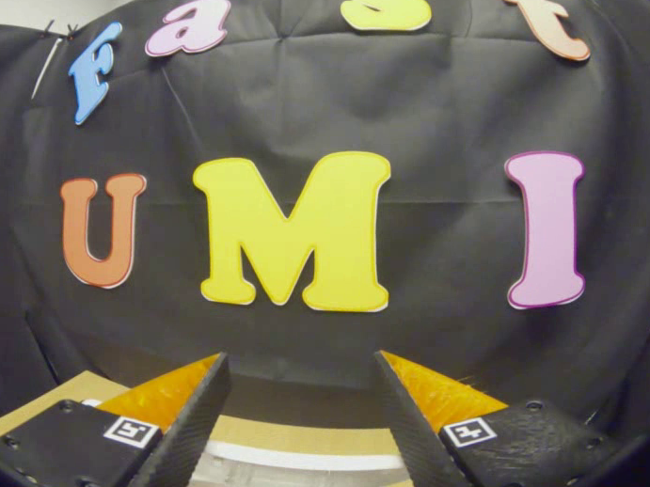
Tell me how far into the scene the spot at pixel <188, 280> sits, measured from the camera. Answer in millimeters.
Around 556 millimeters.
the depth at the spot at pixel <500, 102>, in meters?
Somewhere near 0.416 meters.
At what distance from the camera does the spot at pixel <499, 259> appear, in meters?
Depth: 0.441 meters.
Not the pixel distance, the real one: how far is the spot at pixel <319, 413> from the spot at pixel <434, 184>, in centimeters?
Roughly 58.0 centimeters in a straight line.
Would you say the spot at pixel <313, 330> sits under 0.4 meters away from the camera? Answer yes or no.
No
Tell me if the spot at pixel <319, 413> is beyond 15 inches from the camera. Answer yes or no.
Yes
